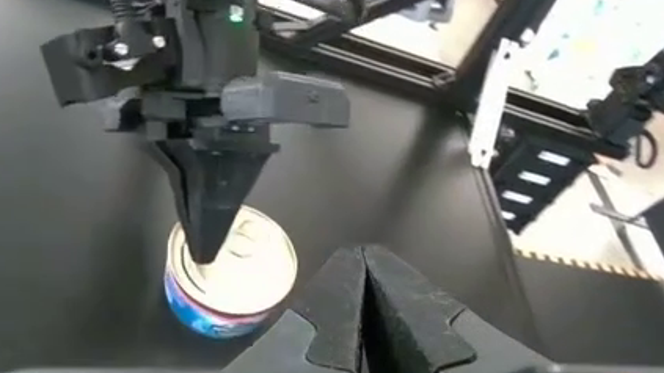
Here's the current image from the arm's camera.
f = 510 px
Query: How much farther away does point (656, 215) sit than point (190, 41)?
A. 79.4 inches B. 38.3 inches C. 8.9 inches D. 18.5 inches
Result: A. 79.4 inches
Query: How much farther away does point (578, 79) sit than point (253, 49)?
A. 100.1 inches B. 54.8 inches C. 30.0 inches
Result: A. 100.1 inches
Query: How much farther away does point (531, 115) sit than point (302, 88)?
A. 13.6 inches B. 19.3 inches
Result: B. 19.3 inches
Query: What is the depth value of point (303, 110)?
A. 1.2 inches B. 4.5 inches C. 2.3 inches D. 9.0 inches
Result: D. 9.0 inches
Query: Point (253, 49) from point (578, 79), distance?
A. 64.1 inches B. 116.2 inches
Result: B. 116.2 inches
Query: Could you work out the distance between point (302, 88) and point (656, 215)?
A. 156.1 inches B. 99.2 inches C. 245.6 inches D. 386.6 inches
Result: B. 99.2 inches
